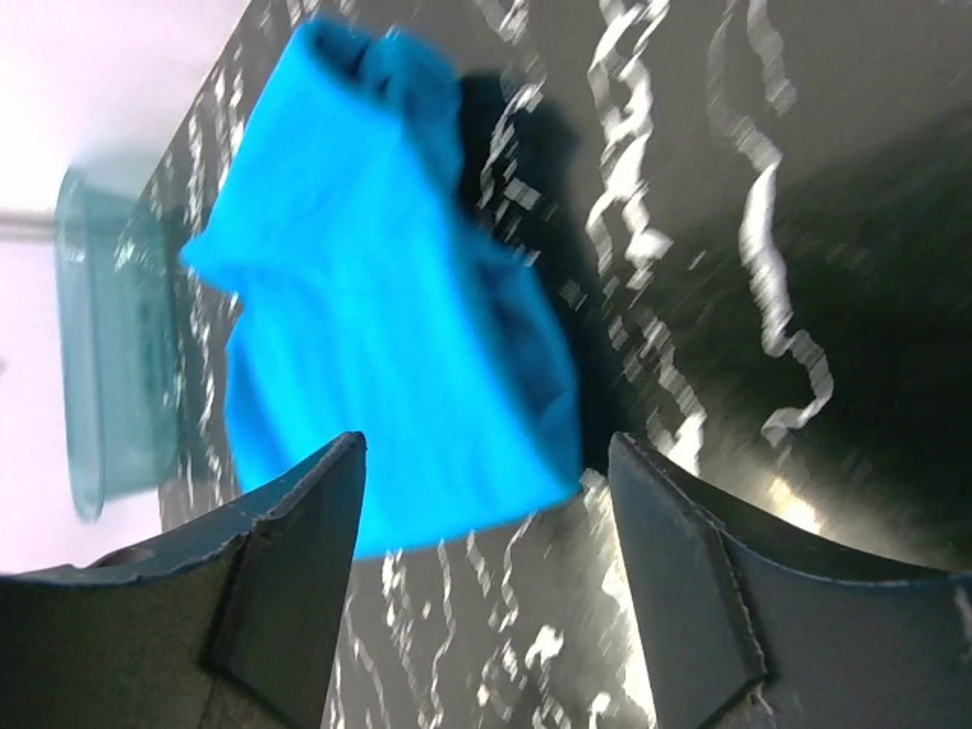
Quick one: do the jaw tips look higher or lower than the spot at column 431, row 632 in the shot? Higher
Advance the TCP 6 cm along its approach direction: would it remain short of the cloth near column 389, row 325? Yes
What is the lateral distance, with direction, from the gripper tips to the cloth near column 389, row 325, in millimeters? 39 to the left
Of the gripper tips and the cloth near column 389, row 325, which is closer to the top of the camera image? The cloth near column 389, row 325
